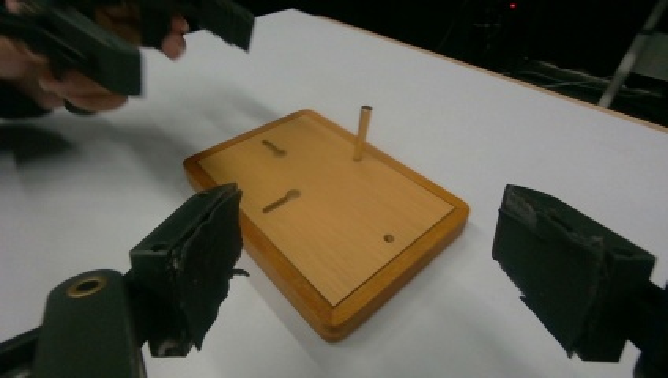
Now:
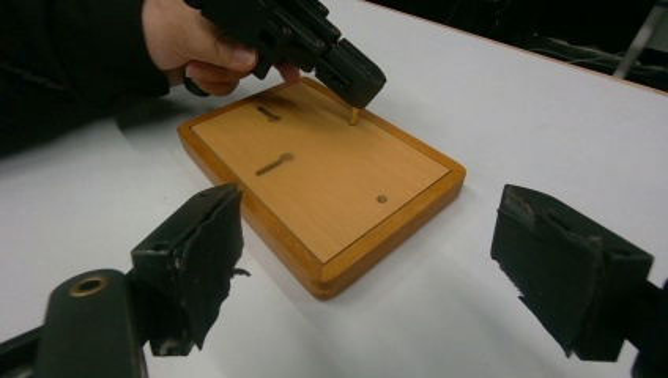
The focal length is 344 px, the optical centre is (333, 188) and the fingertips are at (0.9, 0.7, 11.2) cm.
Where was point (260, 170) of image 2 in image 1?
[267, 208]
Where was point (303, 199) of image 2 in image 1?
[311, 238]
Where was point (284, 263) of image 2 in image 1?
[294, 306]
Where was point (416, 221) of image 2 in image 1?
[423, 260]
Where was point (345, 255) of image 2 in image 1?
[355, 298]
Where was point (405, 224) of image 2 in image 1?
[413, 264]
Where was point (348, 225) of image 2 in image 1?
[357, 266]
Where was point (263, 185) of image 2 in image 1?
[271, 223]
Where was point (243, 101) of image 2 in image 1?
[246, 135]
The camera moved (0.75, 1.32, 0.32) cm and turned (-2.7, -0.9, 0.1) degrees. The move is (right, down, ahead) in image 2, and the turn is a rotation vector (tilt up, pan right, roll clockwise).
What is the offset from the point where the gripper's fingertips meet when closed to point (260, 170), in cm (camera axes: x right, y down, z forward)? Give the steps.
In image 1: (267, 208)
Lens distortion: small
Corrected for the turn = (267, 208) rotated by (2.7, 0.9, -0.1) degrees = (273, 192)
Disparity in y = 192 - 170 = 22 px
Pixels from centre = 192 - 188 = 4 px
Depth = (focal length * move down - pixels from centre * move ahead) / disparity = (344 * 1.32 - 4 * 0.32) / 22 = (454.08 - 1.28) / 22 = 452.8 / 22 = 20.6 cm
Right of the camera = (x - centre x) * depth / focal length = (260 - 333) * 20.6 / 344 = -4.4 cm
Down from the camera = (y - centre y) * depth / focal length = (170 - 188) * 20.6 / 344 = -1.1 cm
Offset = (right, down, depth) - fingertips = (-4.4, -1.1, 20.6) - (0.9, 0.7, 11.2) = (-5.3, -1.8, 9.4) cm
If I closed now, would that point be between the fingertips? no
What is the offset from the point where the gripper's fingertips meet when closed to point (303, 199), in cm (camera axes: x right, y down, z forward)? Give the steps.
In image 1: (311, 238)
Lens distortion: small
Corrected for the turn = (311, 238) rotated by (2.7, 0.9, -0.1) degrees = (317, 222)
Disparity in y = 222 - 199 = 23 px
Pixels from centre = 222 - 188 = 34 px
Depth = (focal length * move down - pixels from centre * move ahead) / disparity = (344 * 1.32 - 34 * 0.32) / 23 = (454.08 - 10.88) / 23 = 443.2 / 23 = 19.3 cm
Right of the camera = (x - centre x) * depth / focal length = (303 - 333) * 19.3 / 344 = -1.7 cm
Down from the camera = (y - centre y) * depth / focal length = (199 - 188) * 19.3 / 344 = 0.6 cm
Offset = (right, down, depth) - fingertips = (-1.7, 0.6, 19.3) - (0.9, 0.7, 11.2) = (-2.6, -0.1, 8.1) cm
If I closed now, would that point be between the fingertips? no
